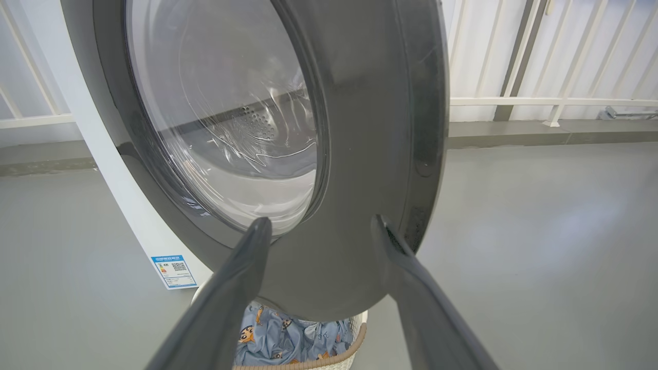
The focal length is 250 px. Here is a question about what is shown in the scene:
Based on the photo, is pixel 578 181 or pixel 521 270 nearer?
pixel 521 270

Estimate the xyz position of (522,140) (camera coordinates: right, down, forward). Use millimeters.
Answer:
(1082, -217, 1408)

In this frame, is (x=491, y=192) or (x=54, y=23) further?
(x=491, y=192)

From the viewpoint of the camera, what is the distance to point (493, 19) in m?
1.190

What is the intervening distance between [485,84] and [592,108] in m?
0.826

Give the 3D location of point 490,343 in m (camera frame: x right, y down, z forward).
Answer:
(0.323, 0.330, 0.501)

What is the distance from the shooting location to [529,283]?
62.3 centimetres

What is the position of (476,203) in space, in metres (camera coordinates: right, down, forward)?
(0.534, 0.089, 0.923)

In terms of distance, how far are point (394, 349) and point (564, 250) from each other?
0.610 meters

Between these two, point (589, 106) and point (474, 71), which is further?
point (589, 106)

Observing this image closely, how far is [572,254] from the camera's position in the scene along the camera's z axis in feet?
2.308

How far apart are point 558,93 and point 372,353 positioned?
1740 millimetres

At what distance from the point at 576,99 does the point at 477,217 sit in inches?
48.21

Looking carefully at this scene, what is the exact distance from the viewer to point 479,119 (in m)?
1.584

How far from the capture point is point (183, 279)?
57.8 centimetres

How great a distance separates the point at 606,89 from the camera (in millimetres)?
1416

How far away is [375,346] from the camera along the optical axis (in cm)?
50.2

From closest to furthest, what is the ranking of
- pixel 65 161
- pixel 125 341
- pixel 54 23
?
pixel 54 23 < pixel 125 341 < pixel 65 161

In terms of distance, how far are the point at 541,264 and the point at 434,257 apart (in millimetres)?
286

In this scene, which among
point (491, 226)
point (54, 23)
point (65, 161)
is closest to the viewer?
point (54, 23)

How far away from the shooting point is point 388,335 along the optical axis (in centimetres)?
51.9

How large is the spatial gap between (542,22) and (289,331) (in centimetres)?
173.2

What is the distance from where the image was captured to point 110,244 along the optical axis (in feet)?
2.447
